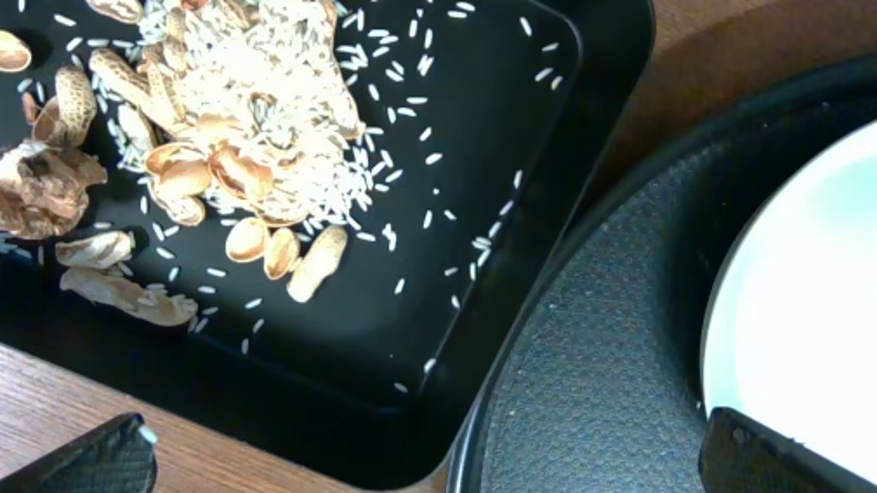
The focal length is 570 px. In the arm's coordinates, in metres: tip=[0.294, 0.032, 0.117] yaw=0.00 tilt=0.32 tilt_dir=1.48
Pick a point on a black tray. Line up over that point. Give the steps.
Black tray: at (304, 398)
Spot straight below the gripper: (420, 286)
Offset right in the image: about -0.045 m
Offset up in the image: about -0.043 m
Image right, in the arm's axes = (cos(yaw), sin(yaw)) = (cos(0.00), sin(0.00)) = (1.000, 0.000)
Image up, in the arm's axes = (-sin(yaw), cos(yaw)) = (0.000, 1.000)
Move = offset right * image right + offset up * image up = -0.045 * (1.000, 0.000) + (-0.043) * (0.000, 1.000) = (-0.045, -0.043) m
Goal = tip + move = (0.294, 0.032) + (-0.045, -0.043) = (0.249, -0.011) m
Distance to move = sqrt((-0.045)^2 + (-0.043)^2) = 0.062 m
Already lined up (within 0.02 m)? 0.062 >= 0.02, so no
